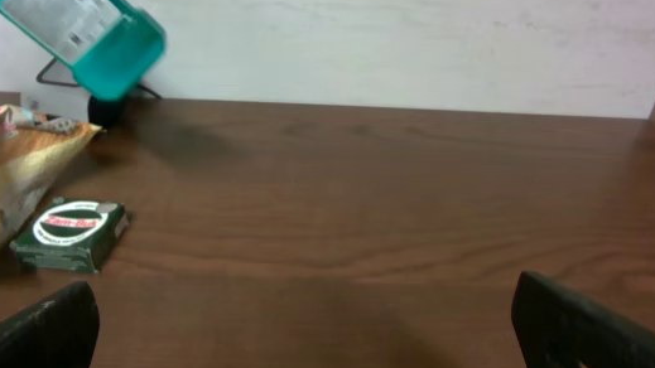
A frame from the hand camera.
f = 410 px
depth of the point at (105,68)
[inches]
~9.6 inches
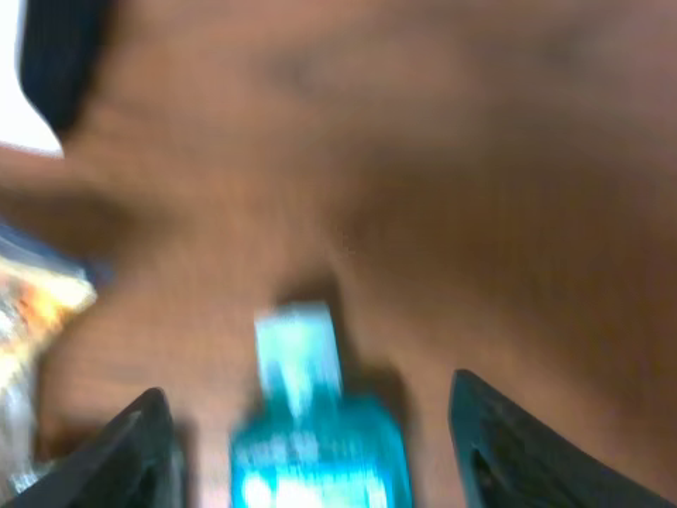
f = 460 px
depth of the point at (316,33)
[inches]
~9.2 inches
